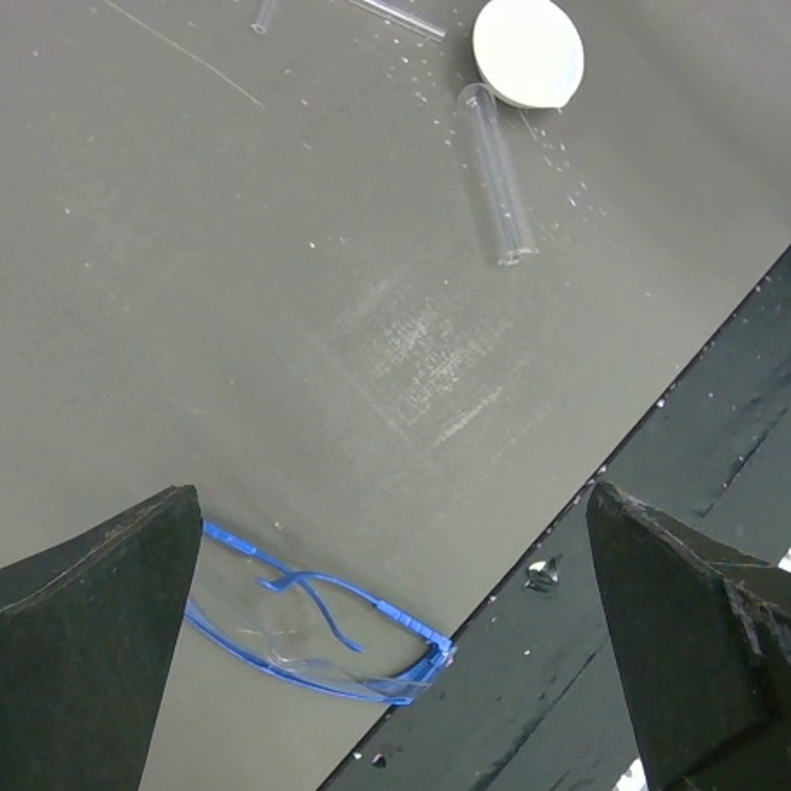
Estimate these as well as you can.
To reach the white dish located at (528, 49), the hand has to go right.
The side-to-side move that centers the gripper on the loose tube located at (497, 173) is 5.8 centimetres to the right.
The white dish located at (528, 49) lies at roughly 37.2 centimetres from the camera.
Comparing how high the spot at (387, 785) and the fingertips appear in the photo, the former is lower.
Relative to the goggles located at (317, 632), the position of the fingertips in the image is higher.
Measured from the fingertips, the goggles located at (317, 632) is 19.8 centimetres away.
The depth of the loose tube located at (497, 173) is 37.6 centimetres.
